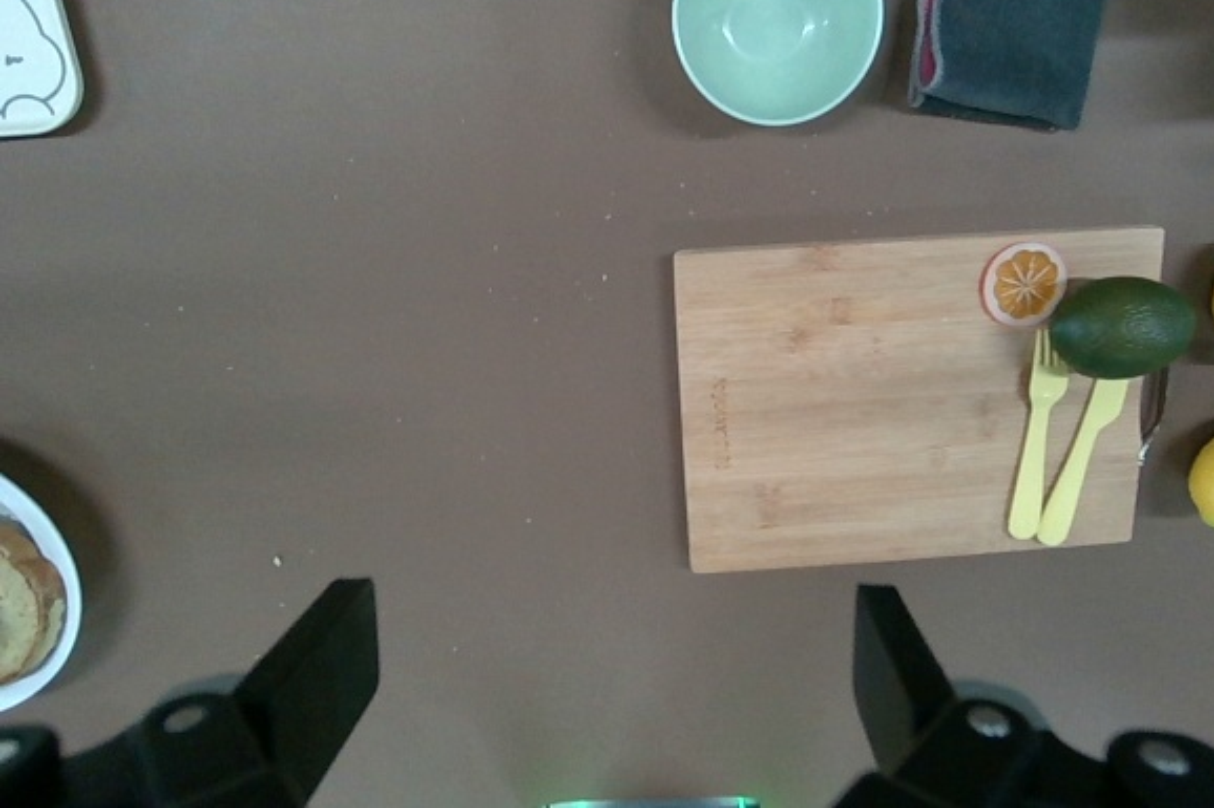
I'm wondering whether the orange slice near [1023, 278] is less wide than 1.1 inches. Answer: No
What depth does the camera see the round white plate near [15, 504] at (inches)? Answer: From the viewpoint of this photo, the round white plate near [15, 504] is 21.5 inches away.
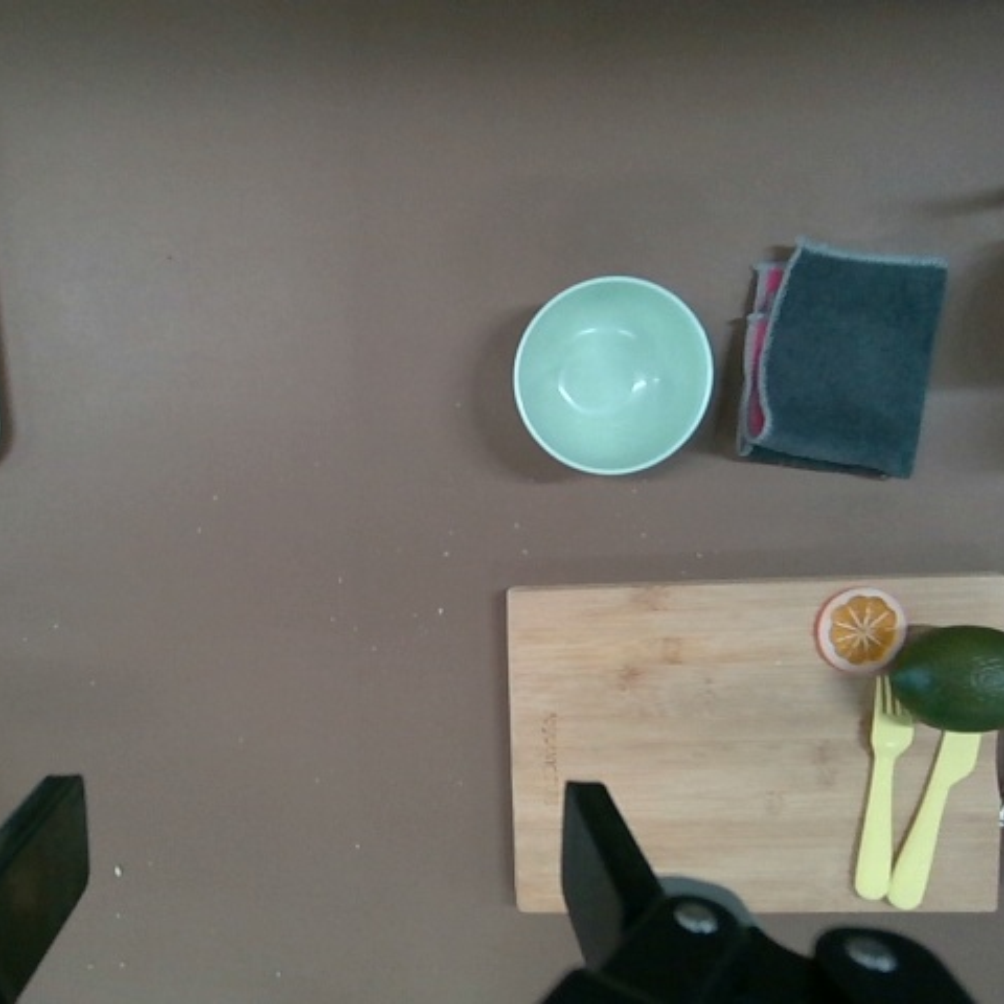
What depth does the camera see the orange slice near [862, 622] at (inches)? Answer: From the viewpoint of this photo, the orange slice near [862, 622] is 21.1 inches away.
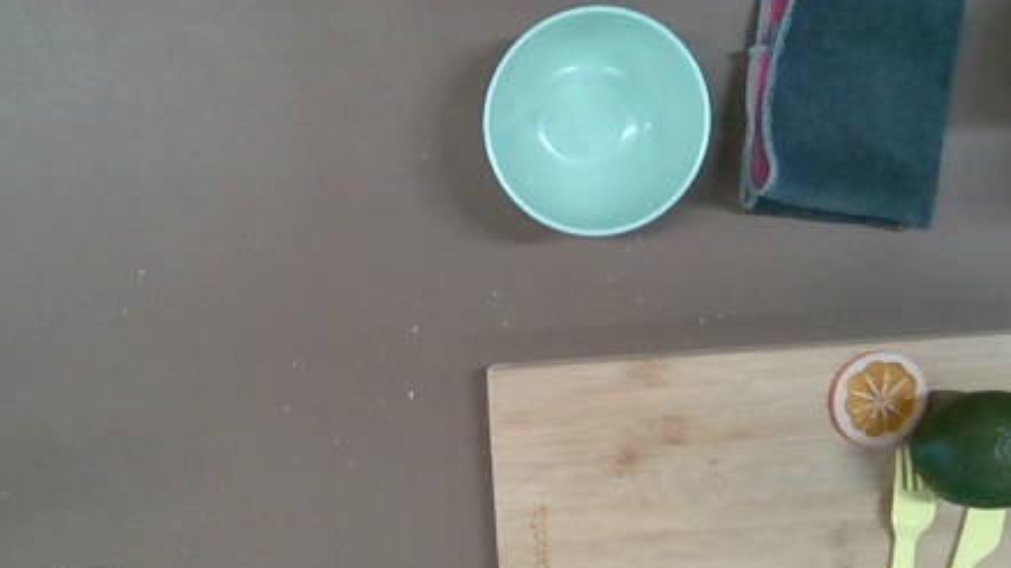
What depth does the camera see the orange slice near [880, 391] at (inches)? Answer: From the viewpoint of this photo, the orange slice near [880, 391] is 20.9 inches away.
